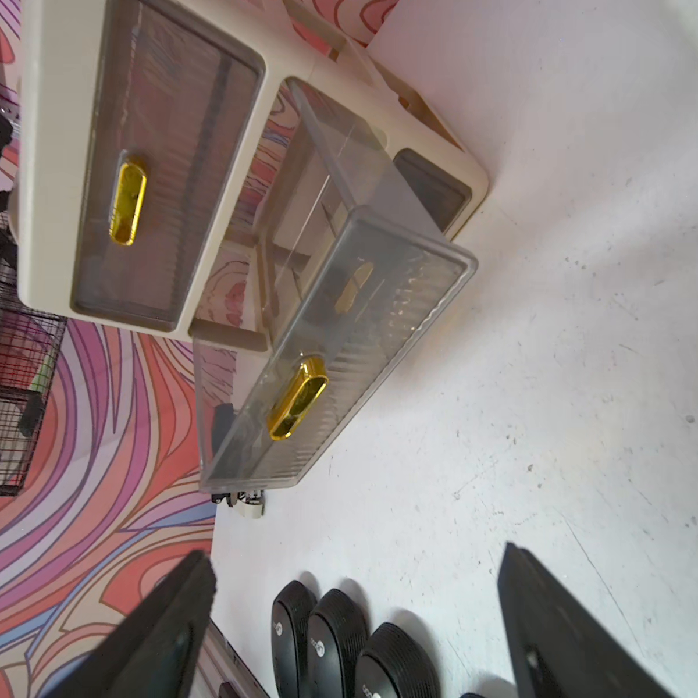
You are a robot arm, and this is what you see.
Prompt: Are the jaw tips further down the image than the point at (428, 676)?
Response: No.

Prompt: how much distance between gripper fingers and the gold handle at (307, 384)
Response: 4.1 in.

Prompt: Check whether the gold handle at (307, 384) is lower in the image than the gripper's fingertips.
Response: No.

